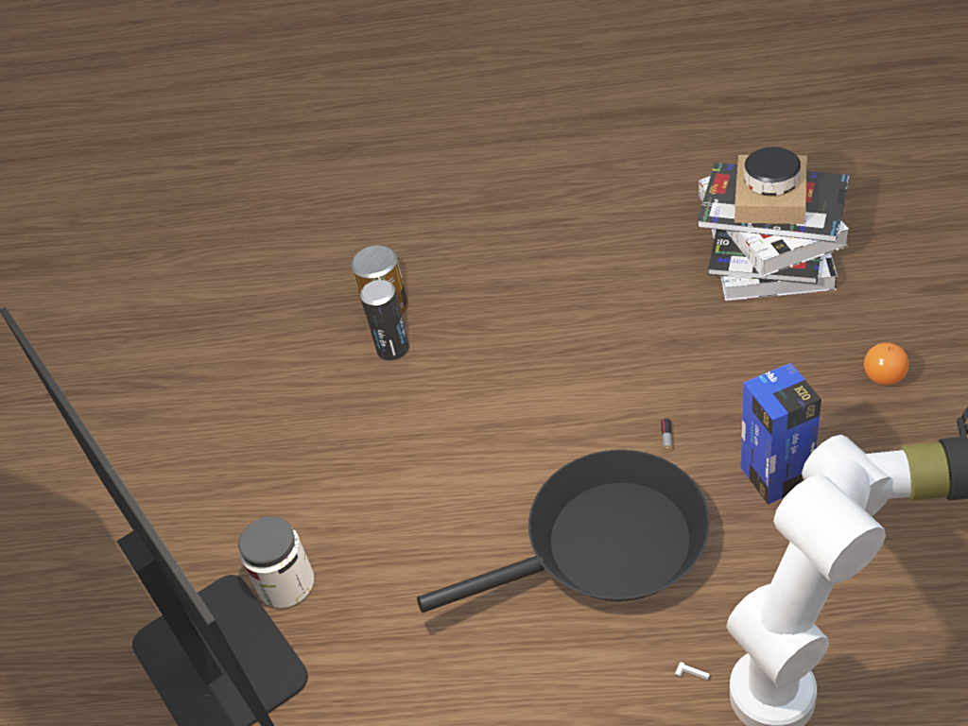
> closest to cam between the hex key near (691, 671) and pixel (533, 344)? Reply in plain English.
Out of the hex key near (691, 671) and pixel (533, 344), closest to the camera is the hex key near (691, 671).
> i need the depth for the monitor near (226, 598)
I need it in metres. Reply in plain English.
The distance from the camera to the monitor near (226, 598) is 1.69 meters.
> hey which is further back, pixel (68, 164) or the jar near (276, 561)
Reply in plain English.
Between the jar near (276, 561) and pixel (68, 164), the one that lies farther from the camera is pixel (68, 164).
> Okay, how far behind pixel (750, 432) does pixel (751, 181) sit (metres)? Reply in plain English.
From the camera, pixel (751, 181) is more distant than pixel (750, 432) by 0.26 meters.
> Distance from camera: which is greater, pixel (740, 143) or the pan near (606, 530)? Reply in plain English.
Of pixel (740, 143) and the pan near (606, 530), the one farther from the camera is pixel (740, 143).
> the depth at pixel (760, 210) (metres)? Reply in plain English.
The estimated depth of pixel (760, 210) from the camera is 1.91 meters.
